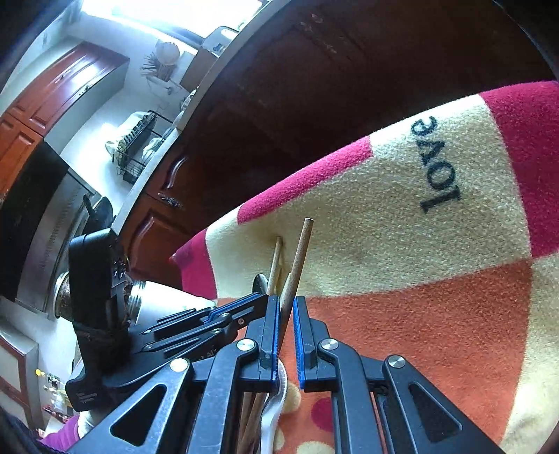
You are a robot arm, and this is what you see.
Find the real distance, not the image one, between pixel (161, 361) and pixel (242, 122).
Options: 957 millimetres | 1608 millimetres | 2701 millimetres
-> 957 millimetres
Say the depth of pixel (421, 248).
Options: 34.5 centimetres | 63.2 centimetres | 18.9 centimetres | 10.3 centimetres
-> 10.3 centimetres
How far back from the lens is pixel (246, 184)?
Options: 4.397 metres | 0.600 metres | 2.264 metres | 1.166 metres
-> 1.166 metres
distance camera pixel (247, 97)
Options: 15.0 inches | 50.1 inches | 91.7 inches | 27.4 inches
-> 27.4 inches
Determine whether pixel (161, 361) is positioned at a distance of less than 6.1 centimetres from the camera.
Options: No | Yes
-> No
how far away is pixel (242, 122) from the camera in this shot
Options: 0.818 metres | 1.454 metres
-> 0.818 metres
